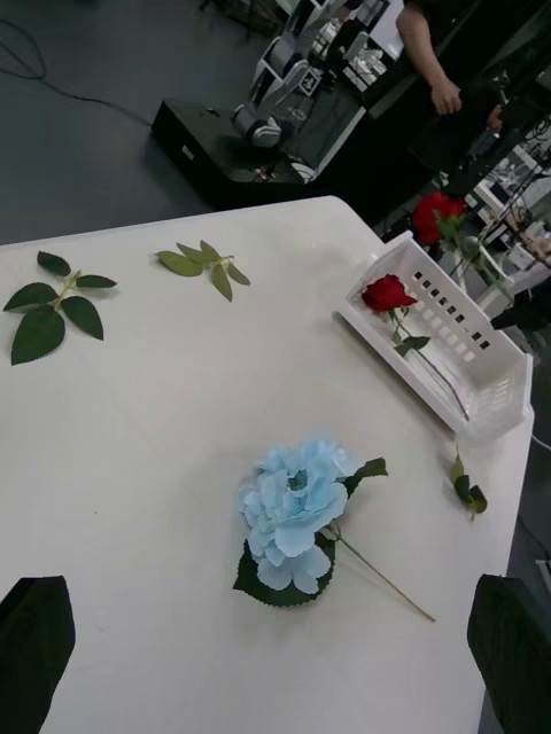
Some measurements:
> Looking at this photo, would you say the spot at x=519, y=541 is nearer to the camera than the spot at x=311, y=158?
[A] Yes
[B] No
[A]
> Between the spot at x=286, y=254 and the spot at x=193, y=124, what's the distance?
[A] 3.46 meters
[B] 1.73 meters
[B]
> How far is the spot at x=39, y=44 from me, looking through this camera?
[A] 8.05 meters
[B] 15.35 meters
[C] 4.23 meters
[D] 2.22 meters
[D]
